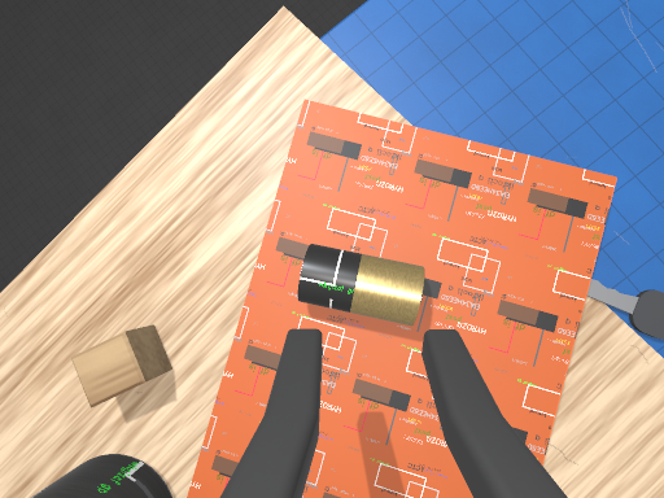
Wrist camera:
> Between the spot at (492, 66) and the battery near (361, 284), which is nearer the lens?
The battery near (361, 284).
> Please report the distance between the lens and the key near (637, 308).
About 0.195 meters.
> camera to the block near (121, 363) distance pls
About 0.186 meters.
